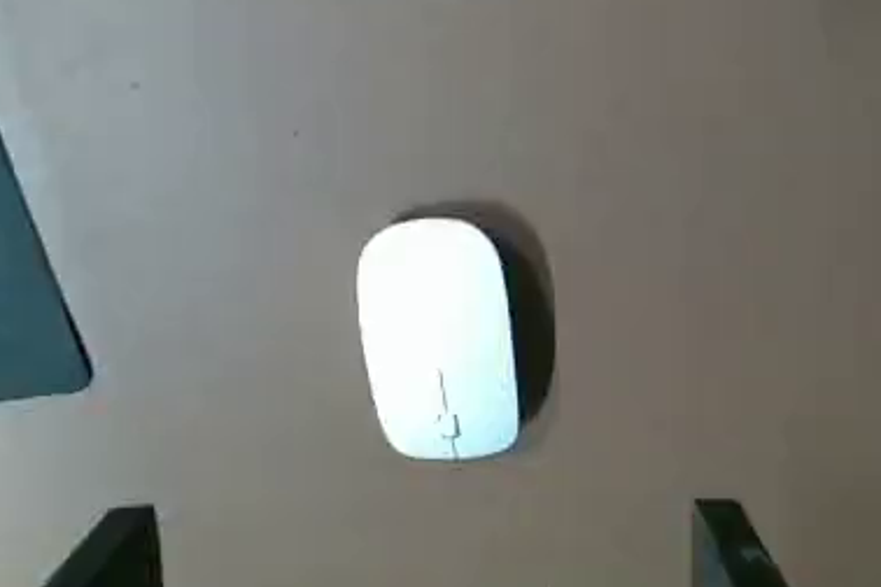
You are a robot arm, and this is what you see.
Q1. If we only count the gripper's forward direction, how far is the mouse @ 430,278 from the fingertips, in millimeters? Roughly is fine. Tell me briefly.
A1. About 188 mm along the axis.

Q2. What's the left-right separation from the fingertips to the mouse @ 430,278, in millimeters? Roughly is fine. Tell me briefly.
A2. 12 mm to the left or so.

